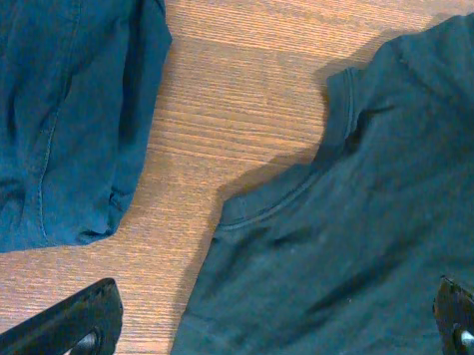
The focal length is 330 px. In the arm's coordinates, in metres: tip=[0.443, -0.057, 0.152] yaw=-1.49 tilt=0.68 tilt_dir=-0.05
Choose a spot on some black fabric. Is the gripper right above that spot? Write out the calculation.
Black fabric: pixel (446, 187)
Where the gripper would land: (256, 268)
Offset right in the picture ≈ 0.161 m
Offset up in the picture ≈ 0.067 m
Picture right, in the arm's axes = (cos(yaw), sin(yaw)) = (cos(-1.49), sin(-1.49)) = (0.081, -0.997)
Picture up, in the arm's axes = (-sin(yaw), cos(yaw)) = (0.997, 0.081)
Move = offset right × picture right + offset up × picture up = 0.161 × (0.081, -0.997) + 0.067 × (0.997, 0.081) = (0.080, -0.155) m
New position = tip + move = (0.443, -0.057) + (0.080, -0.155) = (0.523, -0.212) m
Distance to move = √(0.080² + (-0.155)²) = 0.174 m
Lined up (within 0.02 m)? 0.174 ≥ 0.02, so no
